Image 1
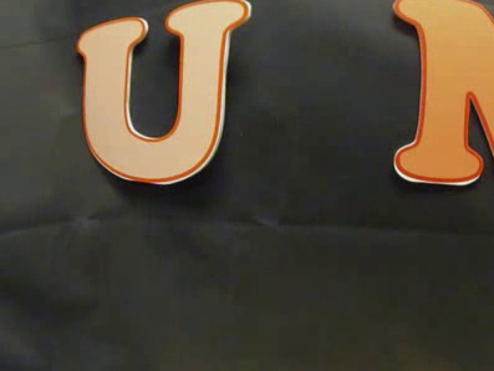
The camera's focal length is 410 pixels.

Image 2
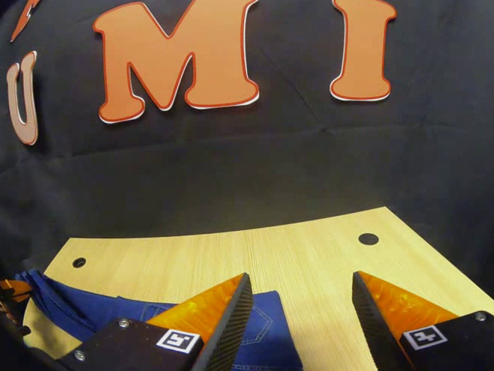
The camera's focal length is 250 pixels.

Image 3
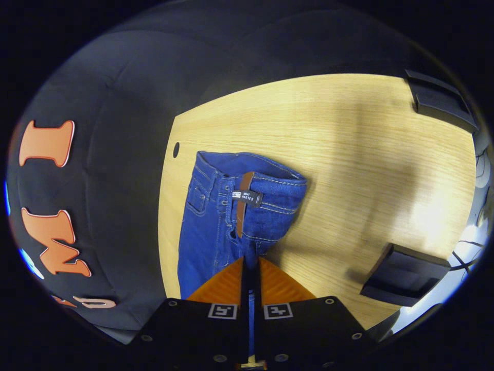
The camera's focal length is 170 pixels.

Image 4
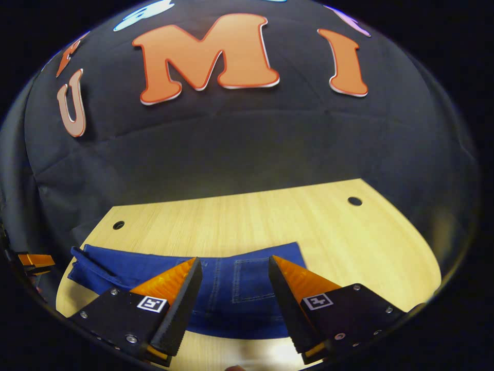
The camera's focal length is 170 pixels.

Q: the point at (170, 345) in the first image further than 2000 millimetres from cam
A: No
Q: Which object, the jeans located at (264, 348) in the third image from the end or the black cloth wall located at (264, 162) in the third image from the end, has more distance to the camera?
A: The black cloth wall
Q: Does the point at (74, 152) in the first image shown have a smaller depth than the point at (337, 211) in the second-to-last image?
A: No
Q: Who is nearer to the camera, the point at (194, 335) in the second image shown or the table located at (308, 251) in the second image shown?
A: The point at (194, 335) in the second image shown
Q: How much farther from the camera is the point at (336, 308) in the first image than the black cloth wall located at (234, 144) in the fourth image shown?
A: 111 millimetres
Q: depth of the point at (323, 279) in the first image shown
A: 558 millimetres
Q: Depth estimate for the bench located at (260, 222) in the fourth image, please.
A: 448 millimetres
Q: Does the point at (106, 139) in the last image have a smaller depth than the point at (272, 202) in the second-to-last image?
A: No
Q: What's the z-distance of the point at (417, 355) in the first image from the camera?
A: 540 millimetres
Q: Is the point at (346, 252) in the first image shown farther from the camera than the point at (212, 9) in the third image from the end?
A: Yes
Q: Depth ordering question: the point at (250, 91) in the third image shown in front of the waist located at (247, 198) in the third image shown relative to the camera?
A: No
